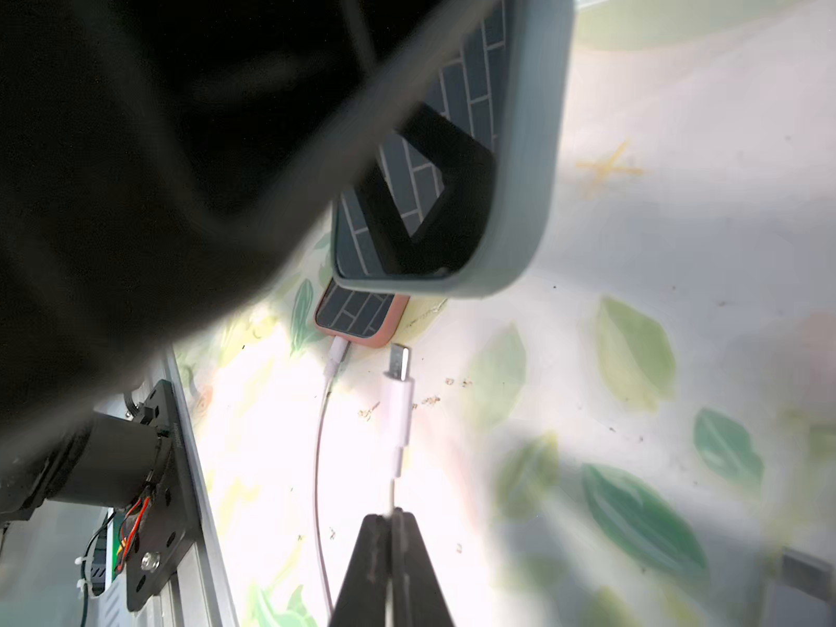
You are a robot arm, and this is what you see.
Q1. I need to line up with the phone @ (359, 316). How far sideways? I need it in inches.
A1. left by 0.5

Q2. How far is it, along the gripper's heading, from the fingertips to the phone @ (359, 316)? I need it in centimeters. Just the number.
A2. 13.2

